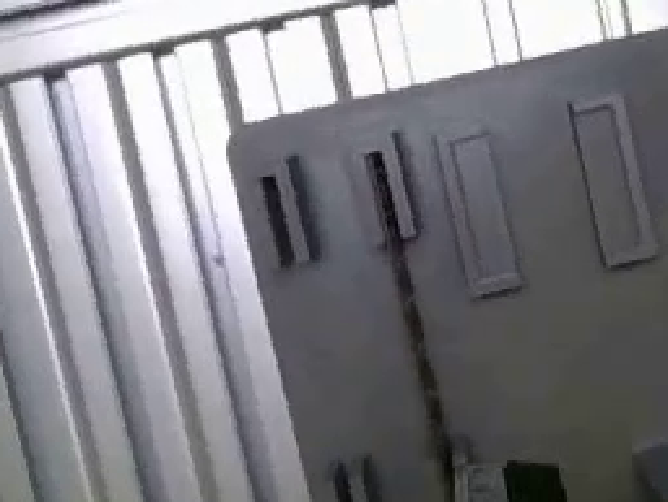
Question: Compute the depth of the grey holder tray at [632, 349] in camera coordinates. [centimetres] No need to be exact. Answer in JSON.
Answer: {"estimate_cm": 36}

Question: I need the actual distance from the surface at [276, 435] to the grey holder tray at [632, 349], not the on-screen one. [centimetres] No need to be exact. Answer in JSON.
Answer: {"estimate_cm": 13}

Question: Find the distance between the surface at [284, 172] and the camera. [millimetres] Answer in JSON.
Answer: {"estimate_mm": 340}

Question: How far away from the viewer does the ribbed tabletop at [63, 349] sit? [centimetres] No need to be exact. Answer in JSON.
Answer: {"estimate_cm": 38}

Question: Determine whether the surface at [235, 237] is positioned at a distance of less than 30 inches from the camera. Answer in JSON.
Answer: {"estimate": true}

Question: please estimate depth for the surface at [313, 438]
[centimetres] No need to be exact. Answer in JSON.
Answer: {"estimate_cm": 37}

